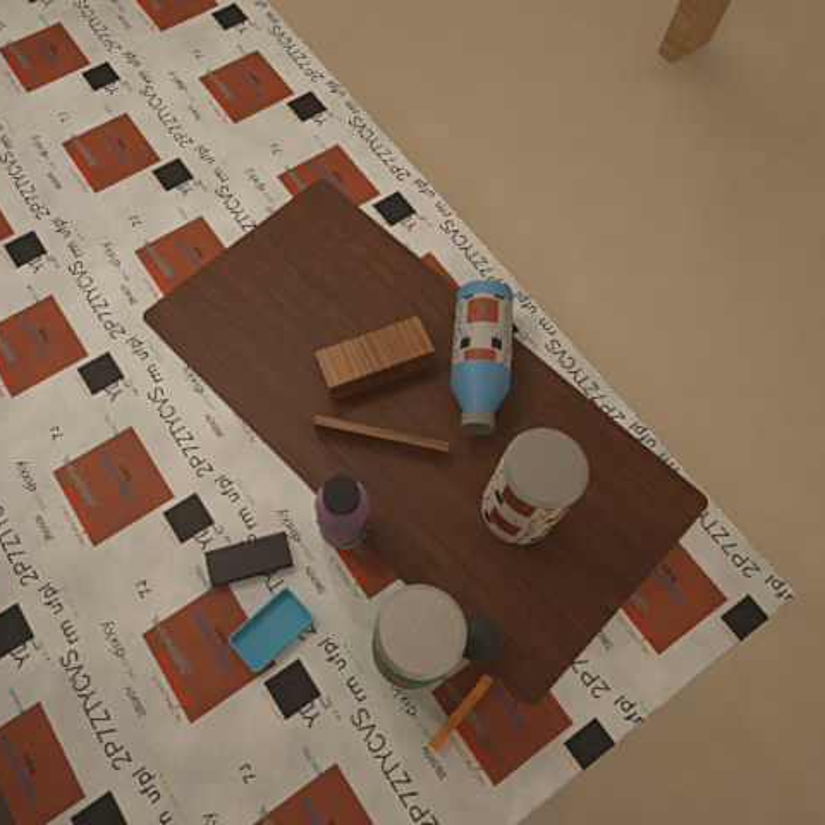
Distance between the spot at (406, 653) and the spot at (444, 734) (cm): 13
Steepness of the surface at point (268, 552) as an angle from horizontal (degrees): 0
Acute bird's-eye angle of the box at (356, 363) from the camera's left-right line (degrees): 23
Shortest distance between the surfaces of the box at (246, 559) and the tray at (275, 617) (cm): 2
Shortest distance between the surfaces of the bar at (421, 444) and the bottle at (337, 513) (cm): 6
